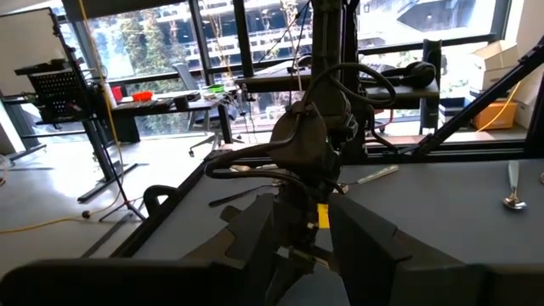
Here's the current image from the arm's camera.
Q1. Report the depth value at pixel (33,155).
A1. 3.75 metres

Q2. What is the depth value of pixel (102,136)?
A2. 2.57 metres

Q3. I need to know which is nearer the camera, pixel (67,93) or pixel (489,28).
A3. pixel (67,93)

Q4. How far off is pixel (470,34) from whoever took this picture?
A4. 2.66 metres

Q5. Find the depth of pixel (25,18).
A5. 2.83 metres

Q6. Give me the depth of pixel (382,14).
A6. 2.72 metres

